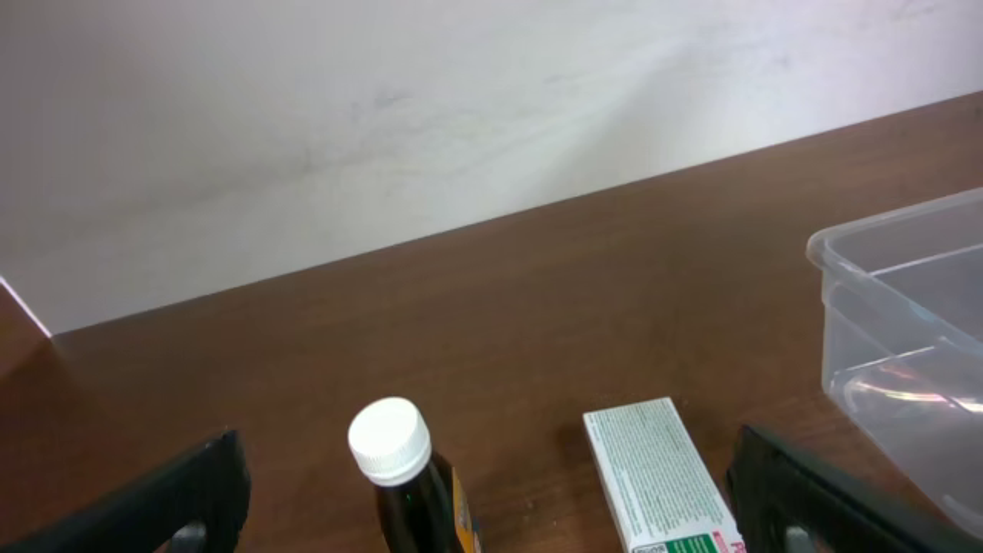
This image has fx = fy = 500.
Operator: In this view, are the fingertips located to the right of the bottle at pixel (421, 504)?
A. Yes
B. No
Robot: A. Yes
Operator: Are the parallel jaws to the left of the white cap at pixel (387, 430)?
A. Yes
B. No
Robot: B. No
